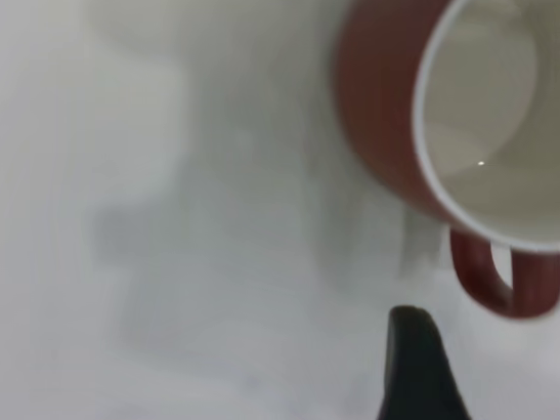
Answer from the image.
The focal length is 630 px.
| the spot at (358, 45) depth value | 9 in |
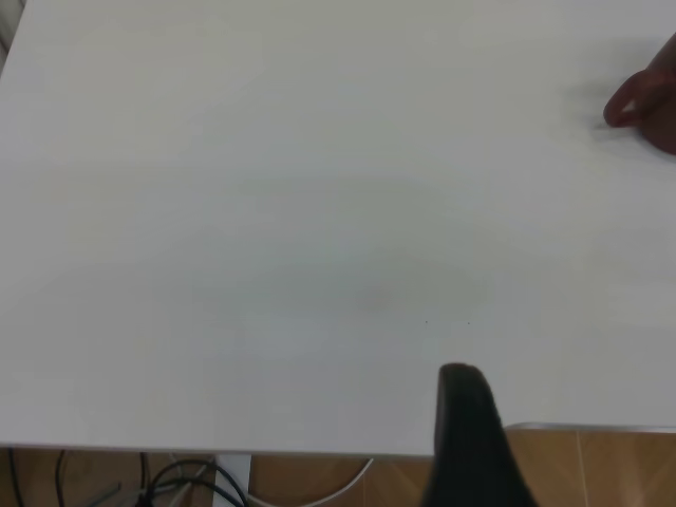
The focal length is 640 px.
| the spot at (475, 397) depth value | 4 in |
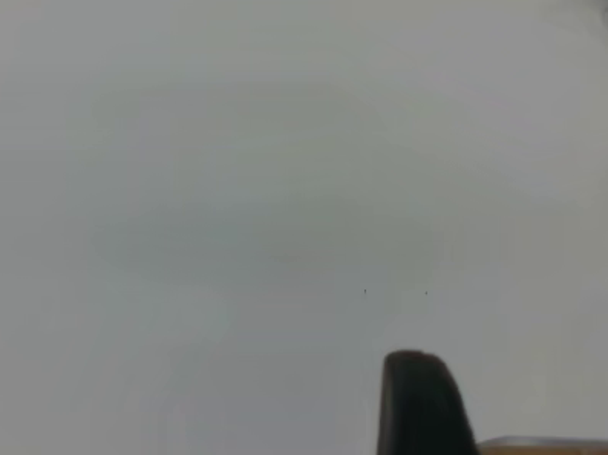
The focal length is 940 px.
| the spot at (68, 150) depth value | 21 in |
